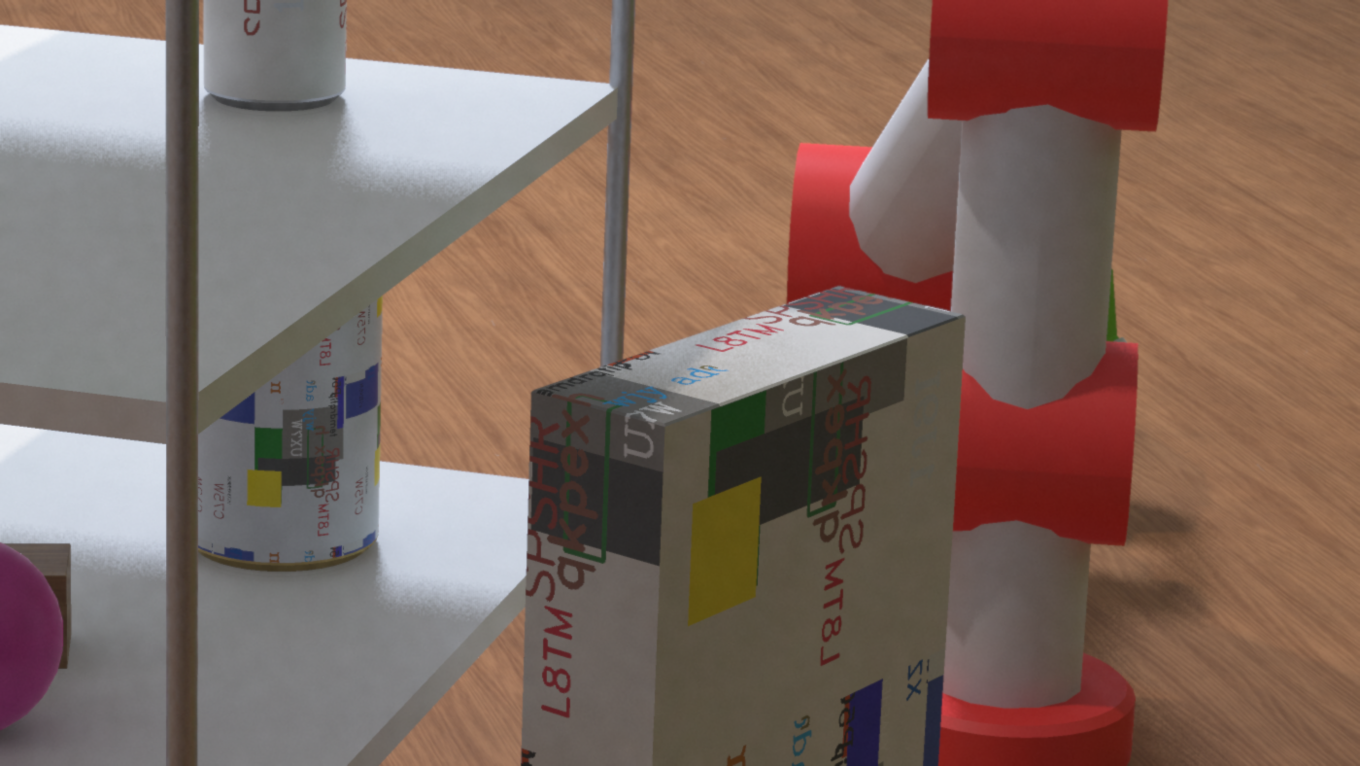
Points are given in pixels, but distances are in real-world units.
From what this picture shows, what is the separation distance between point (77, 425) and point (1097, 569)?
3.281 feet

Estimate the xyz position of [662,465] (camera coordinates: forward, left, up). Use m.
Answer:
(1.254, 0.006, -0.026)

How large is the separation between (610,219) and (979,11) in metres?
0.204

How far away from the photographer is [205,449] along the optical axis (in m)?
1.454

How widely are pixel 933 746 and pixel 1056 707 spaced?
0.329 m

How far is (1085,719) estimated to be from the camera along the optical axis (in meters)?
1.737

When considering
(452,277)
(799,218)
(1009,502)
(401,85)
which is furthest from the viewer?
(452,277)

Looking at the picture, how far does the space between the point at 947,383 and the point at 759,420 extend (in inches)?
4.57

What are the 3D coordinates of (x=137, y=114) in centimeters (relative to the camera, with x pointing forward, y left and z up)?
(144.3, 20.0, 9.9)

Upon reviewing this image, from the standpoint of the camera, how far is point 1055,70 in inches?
64.51

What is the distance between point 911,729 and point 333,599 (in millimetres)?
216

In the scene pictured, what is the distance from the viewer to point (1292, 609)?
198.7 cm

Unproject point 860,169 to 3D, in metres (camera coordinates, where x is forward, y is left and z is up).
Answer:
(1.820, -0.084, 0.099)

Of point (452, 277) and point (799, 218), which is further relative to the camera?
point (452, 277)

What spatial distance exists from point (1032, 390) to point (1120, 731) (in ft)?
0.548

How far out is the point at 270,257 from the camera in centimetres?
126.0

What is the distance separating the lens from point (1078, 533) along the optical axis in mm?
1724

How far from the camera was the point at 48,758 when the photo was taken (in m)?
1.282

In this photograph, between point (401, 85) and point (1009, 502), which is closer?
point (401, 85)

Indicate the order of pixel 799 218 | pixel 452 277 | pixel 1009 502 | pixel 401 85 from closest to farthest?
pixel 401 85 < pixel 1009 502 < pixel 799 218 < pixel 452 277

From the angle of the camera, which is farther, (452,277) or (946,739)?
(452,277)

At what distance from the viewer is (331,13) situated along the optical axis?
1453 mm

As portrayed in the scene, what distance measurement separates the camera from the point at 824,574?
1.345 meters
